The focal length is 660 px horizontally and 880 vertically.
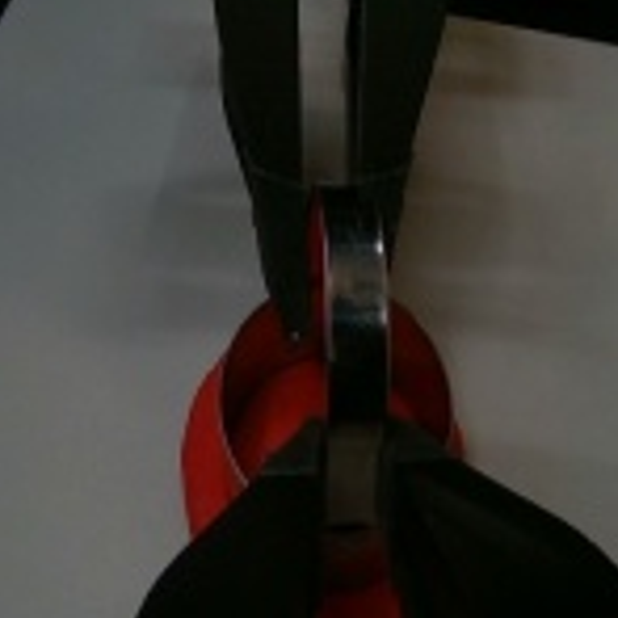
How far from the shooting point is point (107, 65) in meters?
0.22

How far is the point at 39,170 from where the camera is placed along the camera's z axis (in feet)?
0.64

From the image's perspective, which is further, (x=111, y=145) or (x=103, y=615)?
(x=111, y=145)

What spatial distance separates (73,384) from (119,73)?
0.09 metres

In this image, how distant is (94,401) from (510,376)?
0.11 meters

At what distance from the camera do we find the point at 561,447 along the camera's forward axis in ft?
0.53

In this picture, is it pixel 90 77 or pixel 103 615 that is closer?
pixel 103 615

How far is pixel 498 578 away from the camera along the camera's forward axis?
0.08 meters

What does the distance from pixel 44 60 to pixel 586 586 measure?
0.664 ft

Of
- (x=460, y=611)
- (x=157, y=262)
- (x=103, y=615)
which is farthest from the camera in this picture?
(x=157, y=262)

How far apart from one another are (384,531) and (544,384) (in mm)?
67

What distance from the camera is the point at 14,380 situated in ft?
0.54

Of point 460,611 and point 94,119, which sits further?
point 94,119

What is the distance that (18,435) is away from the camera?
15.6 cm

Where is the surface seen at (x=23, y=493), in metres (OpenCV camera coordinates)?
(-0.065, 0.032, 0.149)

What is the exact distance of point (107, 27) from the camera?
0.23m

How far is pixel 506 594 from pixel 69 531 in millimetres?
103

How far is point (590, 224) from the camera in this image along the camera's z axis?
196 mm

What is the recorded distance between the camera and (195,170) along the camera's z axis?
0.20 meters

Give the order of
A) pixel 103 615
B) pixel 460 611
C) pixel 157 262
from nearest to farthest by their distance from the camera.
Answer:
pixel 460 611 → pixel 103 615 → pixel 157 262

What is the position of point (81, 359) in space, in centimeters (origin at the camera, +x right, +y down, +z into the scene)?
(-5.7, 1.0, 16.6)

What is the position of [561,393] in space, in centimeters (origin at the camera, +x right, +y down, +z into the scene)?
(6.6, 1.6, 16.8)

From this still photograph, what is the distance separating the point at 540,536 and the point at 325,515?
0.138 ft
